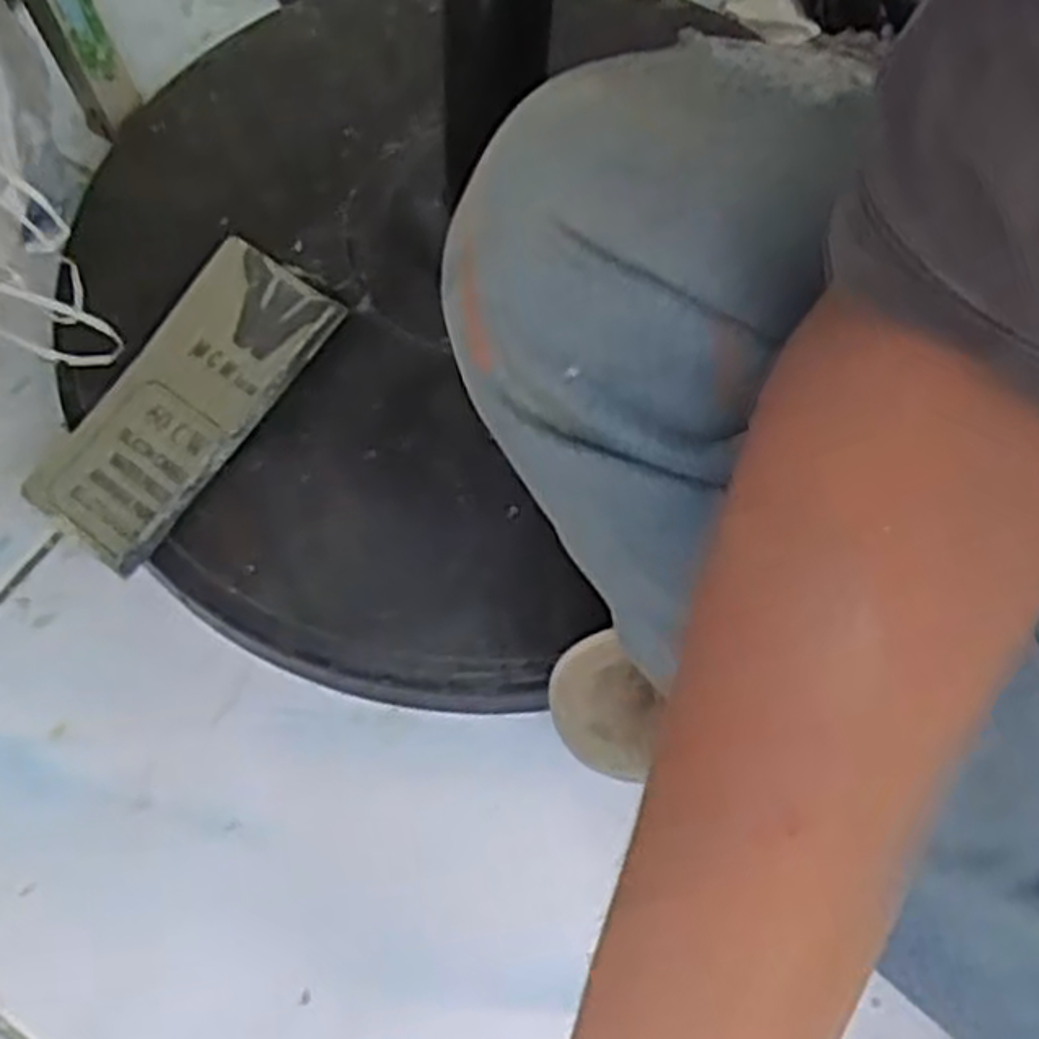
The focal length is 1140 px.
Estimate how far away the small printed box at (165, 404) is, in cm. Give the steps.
Opposite edges: (288, 269), (71, 532)
Real span ≈ 13.9 cm
Span in pixels = √((288 − 71)² + (532 − 269)²) = 341 px
Distance from the camera = focal length × real span ÷ span in pixels = 1140 × 13.9 ÷ 341 = 46.5 cm
